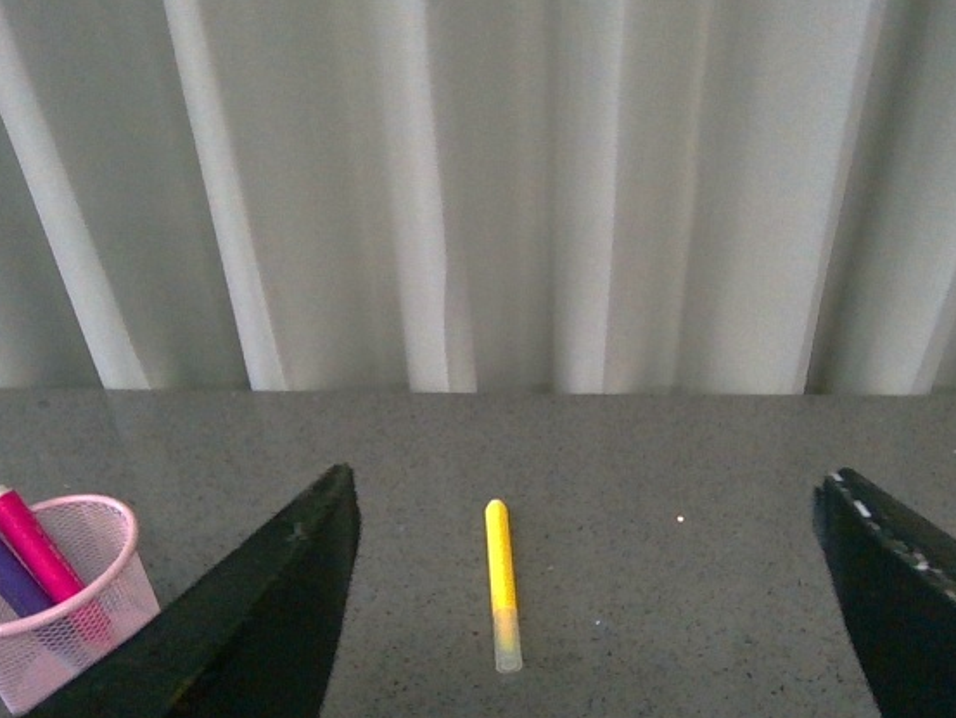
In the wrist image, what vertical offset does the purple pen at (x=0, y=568) have from the end effector's pointing axis? No need to be exact. 0.20 meters down.
In the wrist image, what vertical offset does the yellow marker at (x=502, y=582) have from the end effector's pointing axis? No need to be exact. 0.28 meters down.
In the wrist image, what vertical offset does the pink pen at (x=35, y=544) have from the end effector's pointing axis? No need to be exact. 0.20 meters down.
I need to center on the yellow marker at (x=502, y=582). Shift left or right? Left.
Given the gripper's current pointing direction, how far ahead of the fingertips is the purple pen at (x=0, y=568)? No need to be exact. 0.16 meters.
Along the tool's pointing axis, how far past the tip is the pink pen at (x=35, y=544)? No need to be exact. 0.17 meters.
Teleop check — nudging the hand 0.5 meters forward, would it still be short of the yellow marker at (x=502, y=582)? (Y/N) N.
So is the purple pen at (x=0, y=568) left of the fingers, or right of them? Left.
